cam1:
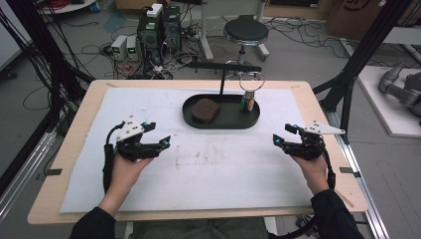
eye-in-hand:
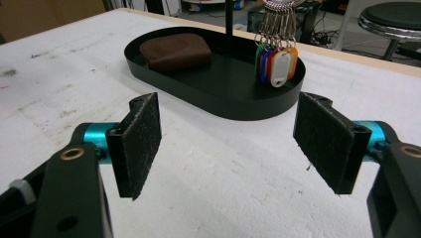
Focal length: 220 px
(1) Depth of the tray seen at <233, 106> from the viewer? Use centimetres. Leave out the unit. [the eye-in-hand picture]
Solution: 24.1
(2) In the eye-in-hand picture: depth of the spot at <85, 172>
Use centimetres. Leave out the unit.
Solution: 6.1
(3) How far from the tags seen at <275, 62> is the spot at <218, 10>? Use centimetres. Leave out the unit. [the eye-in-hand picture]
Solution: 281.4
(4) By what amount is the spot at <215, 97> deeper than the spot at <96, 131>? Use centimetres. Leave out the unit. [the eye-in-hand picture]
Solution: 16.0
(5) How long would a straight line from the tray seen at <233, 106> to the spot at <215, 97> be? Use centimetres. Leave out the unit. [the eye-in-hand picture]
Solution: 2.2
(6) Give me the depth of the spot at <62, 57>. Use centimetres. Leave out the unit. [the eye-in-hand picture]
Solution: 42.3
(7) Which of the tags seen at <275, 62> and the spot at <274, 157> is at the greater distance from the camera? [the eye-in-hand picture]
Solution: tags seen at <275, 62>
